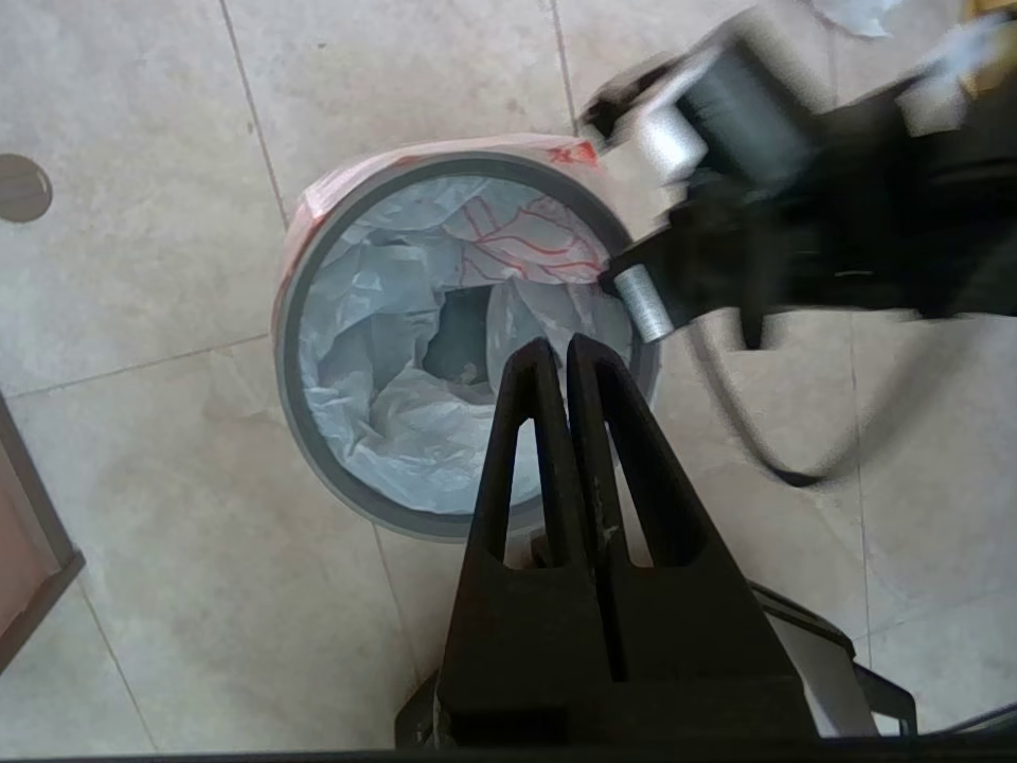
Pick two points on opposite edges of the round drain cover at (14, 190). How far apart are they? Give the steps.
True span ≈ 6.1 cm
Opposite edges: (14, 154), (14, 223)
Span in pixels = 223 - 154 = 69 px
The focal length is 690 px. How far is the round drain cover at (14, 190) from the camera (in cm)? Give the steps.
Depth = focal length × true span / span in pixels = 690 × 6.1 / 69 = 61.0 cm
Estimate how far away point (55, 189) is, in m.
0.629
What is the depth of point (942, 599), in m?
0.959
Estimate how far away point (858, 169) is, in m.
0.239
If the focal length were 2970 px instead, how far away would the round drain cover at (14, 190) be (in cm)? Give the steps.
Depth = focal length × true span / span in pixels = 2970 × 6.1 / 69 = 262.6 cm
